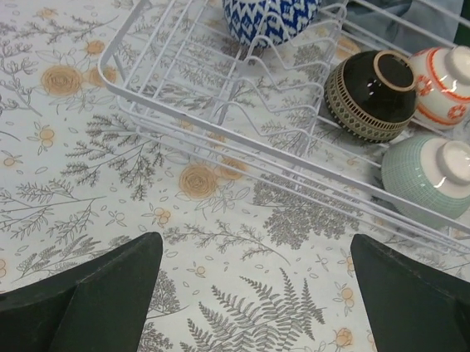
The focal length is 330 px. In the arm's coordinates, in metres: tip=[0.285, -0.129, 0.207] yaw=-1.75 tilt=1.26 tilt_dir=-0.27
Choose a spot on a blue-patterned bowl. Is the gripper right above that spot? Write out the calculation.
Blue-patterned bowl: at (244, 14)
Spot straight below the gripper: (207, 288)
Gap right in the picture ≈ 0.010 m
Gap up in the picture ≈ 0.269 m
Picture right, in the arm's axes = (cos(yaw), sin(yaw)) = (cos(-1.75), sin(-1.75)) = (-0.178, -0.984)
Picture up, in the arm's axes = (-sin(yaw), cos(yaw)) = (0.984, -0.178)
Move = gap right × picture right + gap up × picture up = 0.010 × (-0.178, -0.984) + 0.269 × (0.984, -0.178) = (0.263, -0.058) m
New position = tip + move = (0.285, -0.129) + (0.263, -0.058) = (0.548, -0.187) m
Length of the move = √(0.263² + (-0.058)²) = 0.269 m
Lined up (within 0.02 m)? 0.269 ≥ 0.02, so no
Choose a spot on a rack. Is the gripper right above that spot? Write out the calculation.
Rack: at (217, 100)
Spot straight below the gripper: (207, 288)
Gap right in the picture ≈ -0.004 m
Gap up in the picture ≈ 0.209 m
Picture right, in the arm's axes = (cos(yaw), sin(yaw)) = (cos(-1.75), sin(-1.75)) = (-0.178, -0.984)
Picture up, in the arm's axes = (-sin(yaw), cos(yaw)) = (0.984, -0.178)
Move = gap right × picture right + gap up × picture up = -0.004 × (-0.178, -0.984) + 0.209 × (0.984, -0.178) = (0.206, -0.033) m
New position = tip + move = (0.285, -0.129) + (0.206, -0.033) = (0.491, -0.162) m
Length of the move = √(0.206² + (-0.033)²) = 0.209 m
Lined up (within 0.02 m)? 0.209 ≥ 0.02, so no
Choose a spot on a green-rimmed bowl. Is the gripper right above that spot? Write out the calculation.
Green-rimmed bowl: at (430, 170)
Spot straight below the gripper: (207, 288)
Gap right in the picture ≈ 0.211 m
Gap up in the picture ≈ 0.115 m
Picture right, in the arm's axes = (cos(yaw), sin(yaw)) = (cos(-1.75), sin(-1.75)) = (-0.178, -0.984)
Picture up, in the arm's axes = (-sin(yaw), cos(yaw)) = (0.984, -0.178)
Move = gap right × picture right + gap up × picture up = 0.211 × (-0.178, -0.984) + 0.115 × (0.984, -0.178) = (0.076, -0.228) m
New position = tip + move = (0.285, -0.129) + (0.076, -0.228) = (0.361, -0.357) m
Length of the move = √(0.076² + (-0.228)²) = 0.240 m
Lined up (within 0.02 m)? 0.240 ≥ 0.02, so no
